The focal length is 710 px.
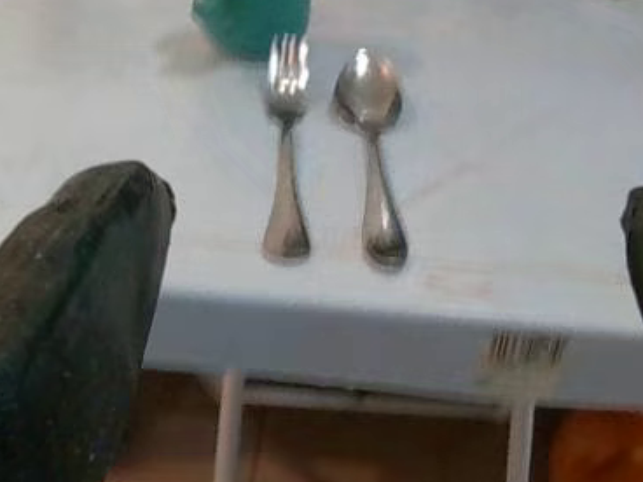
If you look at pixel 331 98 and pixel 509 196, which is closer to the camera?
pixel 509 196

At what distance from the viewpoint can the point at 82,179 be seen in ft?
0.294

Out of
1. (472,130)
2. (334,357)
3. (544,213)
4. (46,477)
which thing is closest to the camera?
(46,477)

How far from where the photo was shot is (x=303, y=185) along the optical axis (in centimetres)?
33.5

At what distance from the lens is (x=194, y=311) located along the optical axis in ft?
0.881

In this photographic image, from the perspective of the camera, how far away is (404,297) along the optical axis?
0.889 feet

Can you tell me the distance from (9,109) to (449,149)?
0.242 m

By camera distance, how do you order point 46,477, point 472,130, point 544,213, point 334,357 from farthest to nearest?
point 472,130 > point 544,213 > point 334,357 > point 46,477

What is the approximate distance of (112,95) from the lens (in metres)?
0.408

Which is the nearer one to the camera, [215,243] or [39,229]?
[39,229]

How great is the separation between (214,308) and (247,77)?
219 millimetres

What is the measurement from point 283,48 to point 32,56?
169mm

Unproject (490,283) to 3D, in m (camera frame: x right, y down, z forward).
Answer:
(0.066, 0.016, 0.283)

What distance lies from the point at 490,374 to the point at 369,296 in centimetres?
5.5

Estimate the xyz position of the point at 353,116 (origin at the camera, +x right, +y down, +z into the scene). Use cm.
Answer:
(1.8, -7.1, 39.3)

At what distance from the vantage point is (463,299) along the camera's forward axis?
0.273 meters

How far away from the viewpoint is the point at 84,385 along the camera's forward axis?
0.242ft

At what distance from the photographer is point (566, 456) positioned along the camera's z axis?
1.038 m

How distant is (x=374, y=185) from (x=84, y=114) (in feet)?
0.554

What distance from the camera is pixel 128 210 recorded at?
86 mm

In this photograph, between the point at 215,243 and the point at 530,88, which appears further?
the point at 530,88

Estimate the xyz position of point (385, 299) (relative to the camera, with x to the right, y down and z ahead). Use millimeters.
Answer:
(24, 21, 269)

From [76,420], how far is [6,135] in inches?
12.72
